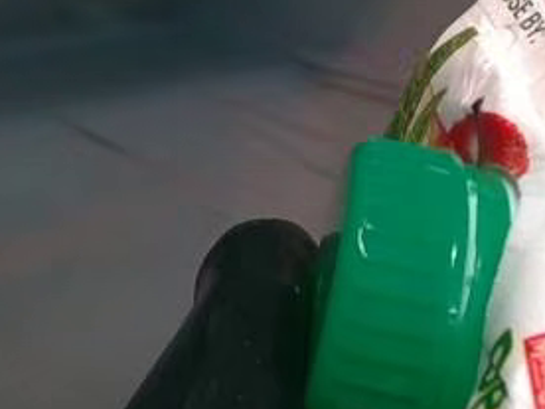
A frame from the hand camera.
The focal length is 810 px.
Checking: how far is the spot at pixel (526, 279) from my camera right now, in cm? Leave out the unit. 6.7
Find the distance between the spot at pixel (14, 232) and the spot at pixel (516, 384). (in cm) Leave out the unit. 20.5
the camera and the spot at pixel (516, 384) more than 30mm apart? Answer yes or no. Yes
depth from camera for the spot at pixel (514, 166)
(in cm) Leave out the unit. 7.5
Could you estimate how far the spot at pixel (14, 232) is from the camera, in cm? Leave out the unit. 24.3
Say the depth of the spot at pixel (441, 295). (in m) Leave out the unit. 0.066
